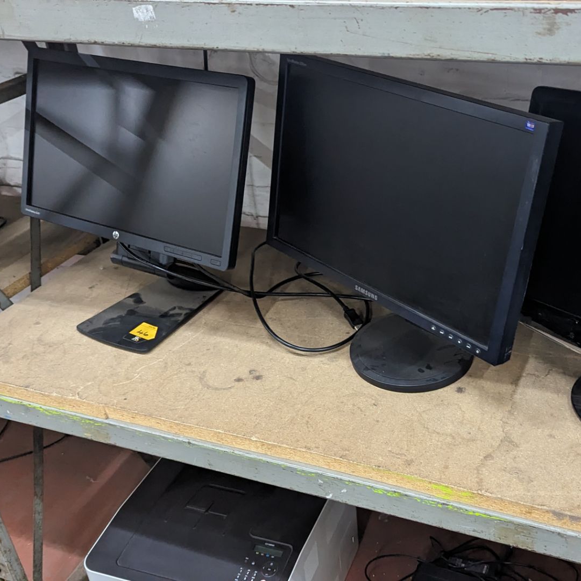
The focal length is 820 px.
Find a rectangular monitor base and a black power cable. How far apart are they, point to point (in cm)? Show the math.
Rectangular monitor base: pixel (146, 317), depth ≈ 131.8 cm
Black power cable: pixel (271, 291), depth ≈ 139.4 cm
Offset in the image plane ≈ 19.5 cm
Depth offset = 139.4 - 131.8 = 7.6 cm
Distance = √(offset in the image plane² + depth offset²) = √(19.5² + 7.6²) = 20.9 cm
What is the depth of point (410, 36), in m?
0.868
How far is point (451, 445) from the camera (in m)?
1.055
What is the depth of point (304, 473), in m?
1.046
